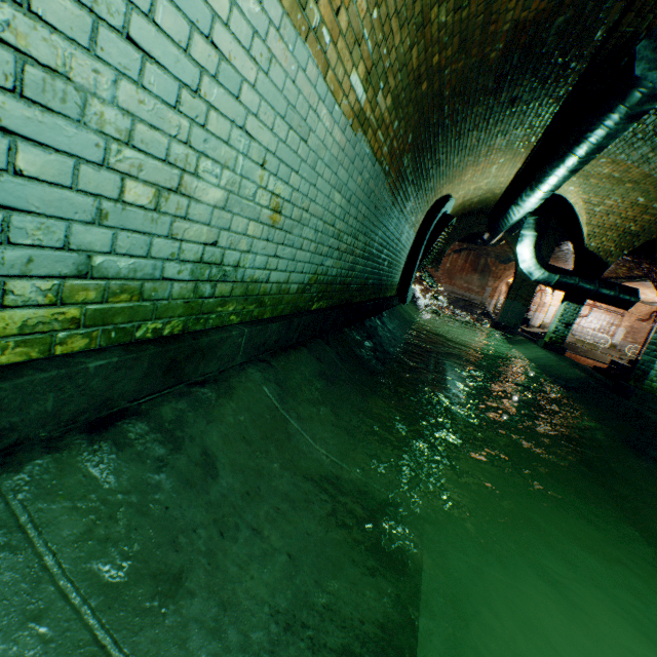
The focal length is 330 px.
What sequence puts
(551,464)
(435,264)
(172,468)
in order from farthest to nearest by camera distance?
(435,264), (551,464), (172,468)

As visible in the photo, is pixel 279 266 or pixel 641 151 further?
pixel 641 151

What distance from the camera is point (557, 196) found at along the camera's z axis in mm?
9383

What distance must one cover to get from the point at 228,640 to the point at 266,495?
0.54m

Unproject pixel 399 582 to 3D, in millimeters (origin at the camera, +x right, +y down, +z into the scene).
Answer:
(296, 1054, 1363)

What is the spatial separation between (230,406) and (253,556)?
72 cm

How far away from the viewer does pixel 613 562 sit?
211cm

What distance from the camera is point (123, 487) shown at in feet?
3.63

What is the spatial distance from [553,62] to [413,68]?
301 cm

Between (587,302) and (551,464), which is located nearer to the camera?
(551,464)

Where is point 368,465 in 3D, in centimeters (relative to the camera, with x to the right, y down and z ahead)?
(25, 86, 205)

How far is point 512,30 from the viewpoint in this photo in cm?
382

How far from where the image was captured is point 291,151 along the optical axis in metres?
1.97

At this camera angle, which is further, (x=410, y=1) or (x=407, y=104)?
(x=407, y=104)

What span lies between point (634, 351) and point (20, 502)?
1371 inches

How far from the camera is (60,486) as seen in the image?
982 millimetres

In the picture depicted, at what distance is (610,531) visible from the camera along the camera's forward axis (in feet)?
8.02

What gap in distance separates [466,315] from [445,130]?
23.8m

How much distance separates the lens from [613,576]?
1985mm

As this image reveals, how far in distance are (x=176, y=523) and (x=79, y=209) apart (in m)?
1.08

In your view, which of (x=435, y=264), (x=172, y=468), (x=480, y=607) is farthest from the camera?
(x=435, y=264)

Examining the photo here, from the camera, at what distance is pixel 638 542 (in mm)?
2412

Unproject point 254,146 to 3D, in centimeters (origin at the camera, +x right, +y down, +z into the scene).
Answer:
(-38, -92, 166)
